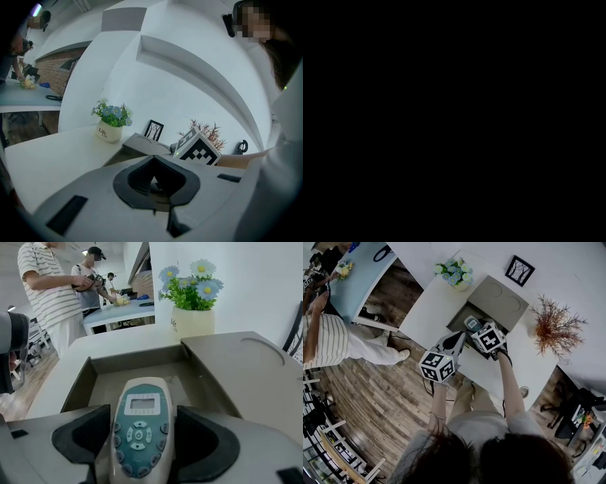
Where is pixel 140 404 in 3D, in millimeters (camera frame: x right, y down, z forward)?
(-9, 36, 87)

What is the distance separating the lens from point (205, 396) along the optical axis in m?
0.125

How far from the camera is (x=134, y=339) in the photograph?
282 millimetres

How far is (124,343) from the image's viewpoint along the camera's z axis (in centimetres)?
26.3

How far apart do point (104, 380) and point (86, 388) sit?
0.101 feet

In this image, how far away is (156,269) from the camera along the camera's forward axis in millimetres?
457

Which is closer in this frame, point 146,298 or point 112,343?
point 112,343

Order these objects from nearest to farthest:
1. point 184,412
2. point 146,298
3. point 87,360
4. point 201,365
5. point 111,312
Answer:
point 184,412, point 201,365, point 87,360, point 111,312, point 146,298

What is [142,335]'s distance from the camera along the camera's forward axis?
296 millimetres

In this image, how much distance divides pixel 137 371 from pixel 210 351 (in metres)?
0.112

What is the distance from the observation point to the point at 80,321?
0.711 meters

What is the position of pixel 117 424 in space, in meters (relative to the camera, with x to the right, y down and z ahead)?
(-0.026, 0.050, 0.074)

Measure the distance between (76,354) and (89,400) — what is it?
172mm

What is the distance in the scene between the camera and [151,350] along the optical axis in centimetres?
15.7

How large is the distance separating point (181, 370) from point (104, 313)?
3.211 ft

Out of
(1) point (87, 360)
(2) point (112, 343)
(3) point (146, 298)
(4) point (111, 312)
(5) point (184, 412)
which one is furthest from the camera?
(3) point (146, 298)

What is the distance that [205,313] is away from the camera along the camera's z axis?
0.632 feet

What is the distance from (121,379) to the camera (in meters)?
0.158

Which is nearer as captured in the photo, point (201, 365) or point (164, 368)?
point (201, 365)

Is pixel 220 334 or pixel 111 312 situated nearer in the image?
pixel 220 334

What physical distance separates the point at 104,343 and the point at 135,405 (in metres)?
0.241

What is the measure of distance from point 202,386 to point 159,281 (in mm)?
569

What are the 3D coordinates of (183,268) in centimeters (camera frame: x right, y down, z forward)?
(11.8, -32.4, 27.1)
